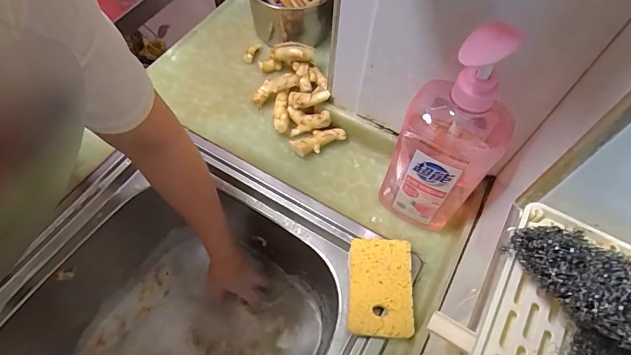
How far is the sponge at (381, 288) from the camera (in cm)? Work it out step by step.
Opposite edges: (380, 238), (380, 337)
Real size: about 11.2 cm
Size in the image = 337 - 238 = 99 px
Focal length: about 390 px
Depth = focal length * real size / size in the image = 390 * 11.2 / 99 = 44.1 cm
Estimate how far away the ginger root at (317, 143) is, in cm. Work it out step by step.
Opposite edges: (294, 151), (344, 130)
Real size: about 7.5 cm
Size in the image = sqrt((344 - 294)^2 + (151 - 130)^2) = 54 px
Depth = focal length * real size / size in the image = 390 * 7.5 / 54 = 54.2 cm
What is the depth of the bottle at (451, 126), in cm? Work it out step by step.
Opposite edges: (508, 23), (410, 223)
Real size: about 22.5 cm
Size in the image = sqrt((508 - 410)^2 + (223 - 23)^2) = 223 px
Depth = focal length * real size / size in the image = 390 * 22.5 / 223 = 39.3 cm
